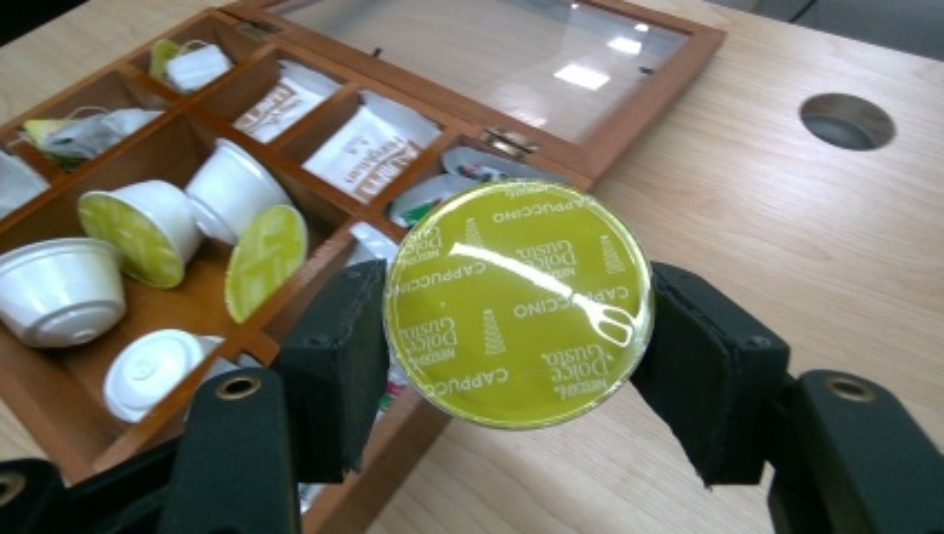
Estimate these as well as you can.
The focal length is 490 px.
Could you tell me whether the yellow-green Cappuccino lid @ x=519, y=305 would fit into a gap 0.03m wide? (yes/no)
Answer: No
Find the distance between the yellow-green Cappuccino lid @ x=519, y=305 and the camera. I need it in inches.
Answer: Around 3.3in
